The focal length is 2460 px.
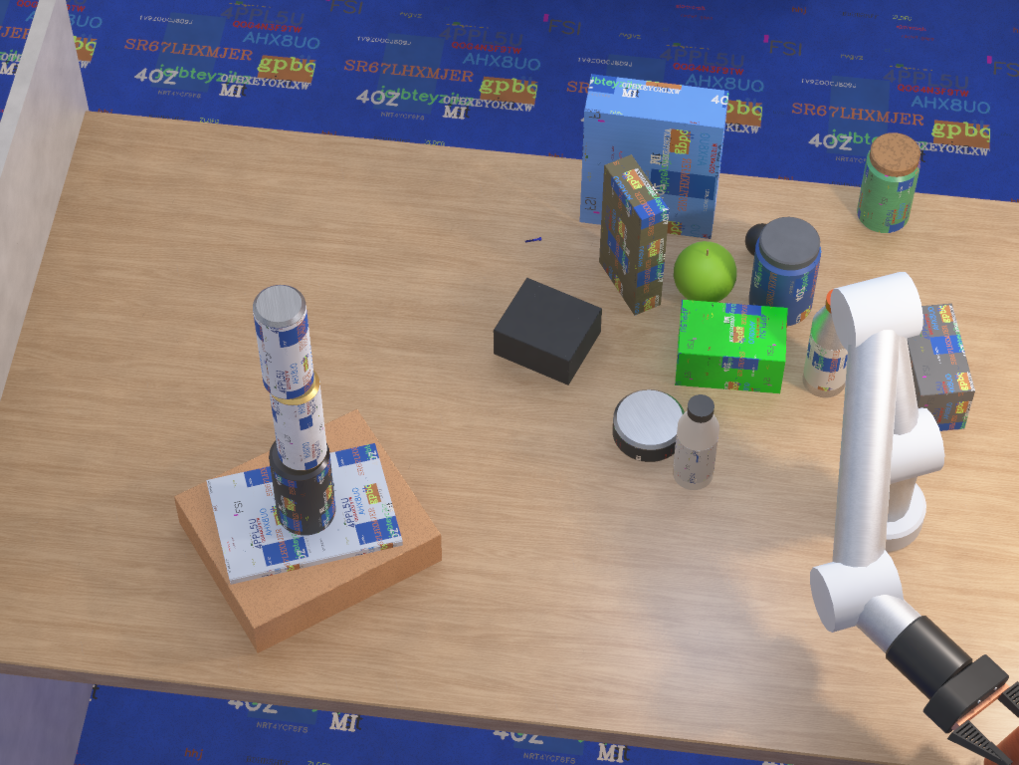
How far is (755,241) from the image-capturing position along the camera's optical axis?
3015mm

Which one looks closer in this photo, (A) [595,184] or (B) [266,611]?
(B) [266,611]

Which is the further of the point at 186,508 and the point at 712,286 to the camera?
the point at 712,286

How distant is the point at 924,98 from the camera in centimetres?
420.9

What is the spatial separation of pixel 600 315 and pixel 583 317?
25mm

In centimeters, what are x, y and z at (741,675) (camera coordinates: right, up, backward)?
(25.7, -32.4, -271.7)

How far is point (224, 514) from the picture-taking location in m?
2.754

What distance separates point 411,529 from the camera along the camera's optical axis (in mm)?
2755

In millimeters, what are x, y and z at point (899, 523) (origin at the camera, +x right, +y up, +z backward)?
(442, -160, -2788)

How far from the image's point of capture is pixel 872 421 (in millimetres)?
2627

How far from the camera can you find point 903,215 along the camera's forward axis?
3041mm

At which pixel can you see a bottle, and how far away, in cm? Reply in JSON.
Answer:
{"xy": [696, 444], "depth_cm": 277.5}

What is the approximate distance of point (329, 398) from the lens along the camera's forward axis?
292.5 centimetres

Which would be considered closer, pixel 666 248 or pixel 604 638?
pixel 604 638

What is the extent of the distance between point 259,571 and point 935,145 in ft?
6.071

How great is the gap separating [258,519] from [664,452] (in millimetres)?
480

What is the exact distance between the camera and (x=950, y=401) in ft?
9.350

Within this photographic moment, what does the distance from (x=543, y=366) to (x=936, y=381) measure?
1.516ft
